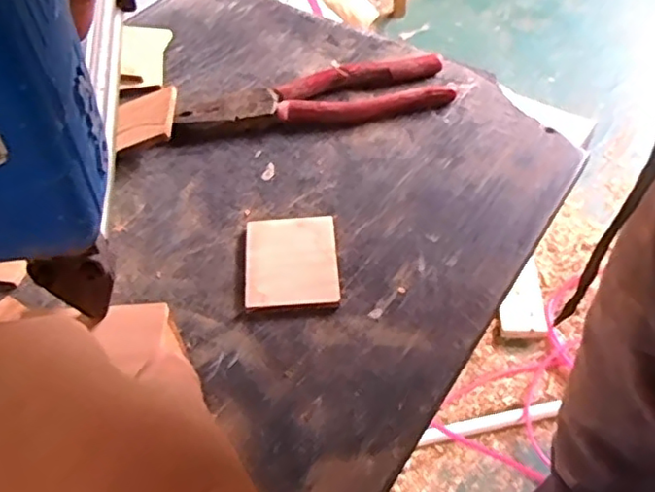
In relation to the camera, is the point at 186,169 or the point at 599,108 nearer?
the point at 186,169

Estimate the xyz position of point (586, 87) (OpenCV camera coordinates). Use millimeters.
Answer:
(749, -459, 1781)

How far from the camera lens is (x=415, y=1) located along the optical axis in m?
2.107

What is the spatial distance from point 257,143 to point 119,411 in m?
0.286

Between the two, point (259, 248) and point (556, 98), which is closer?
point (259, 248)

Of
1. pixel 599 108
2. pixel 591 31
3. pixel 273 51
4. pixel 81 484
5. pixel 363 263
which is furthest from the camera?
pixel 591 31

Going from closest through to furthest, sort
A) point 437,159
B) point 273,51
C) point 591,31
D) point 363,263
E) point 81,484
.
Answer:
point 81,484
point 363,263
point 437,159
point 273,51
point 591,31

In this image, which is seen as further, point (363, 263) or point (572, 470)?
point (572, 470)

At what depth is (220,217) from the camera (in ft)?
1.218

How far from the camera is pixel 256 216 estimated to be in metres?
0.369

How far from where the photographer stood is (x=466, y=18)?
6.680 ft

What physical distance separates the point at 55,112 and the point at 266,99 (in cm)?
28.2

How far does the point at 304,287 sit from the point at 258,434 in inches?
3.21

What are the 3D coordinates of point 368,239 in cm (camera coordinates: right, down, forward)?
(2.4, -0.4, 35.6)

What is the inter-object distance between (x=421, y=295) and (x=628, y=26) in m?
2.082

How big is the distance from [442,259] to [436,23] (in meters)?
1.854

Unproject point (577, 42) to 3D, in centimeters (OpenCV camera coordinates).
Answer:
(78.7, -64.0, 193.6)

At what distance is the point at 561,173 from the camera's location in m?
0.385

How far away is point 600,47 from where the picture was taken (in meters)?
1.921

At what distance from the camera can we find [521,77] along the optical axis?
181.5 cm

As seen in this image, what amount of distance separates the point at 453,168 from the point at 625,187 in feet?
4.514

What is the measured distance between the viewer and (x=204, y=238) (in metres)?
0.361

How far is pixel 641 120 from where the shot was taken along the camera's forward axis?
1.693m
